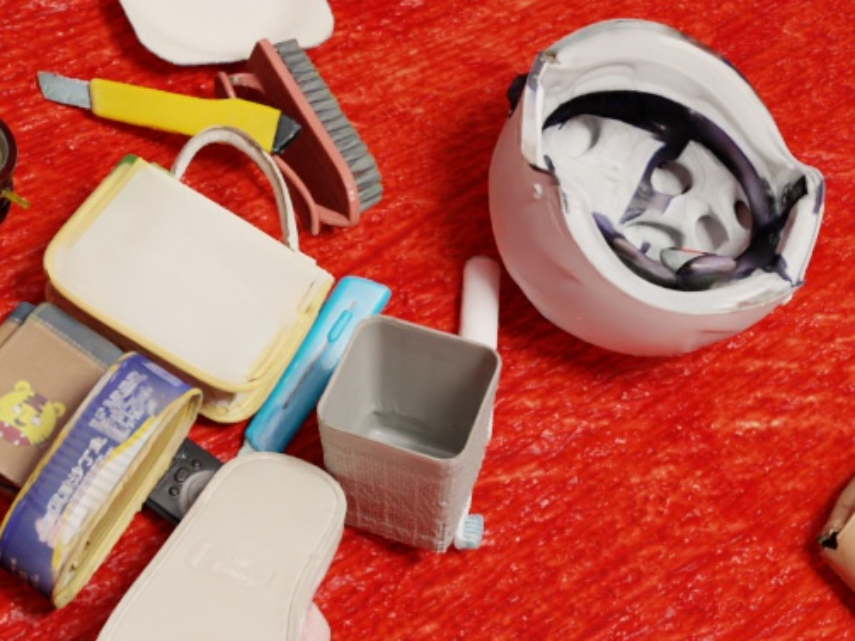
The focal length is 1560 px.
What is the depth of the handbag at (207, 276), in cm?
100.8
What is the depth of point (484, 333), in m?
1.030
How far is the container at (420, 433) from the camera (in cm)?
94.9
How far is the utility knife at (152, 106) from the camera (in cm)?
108.3
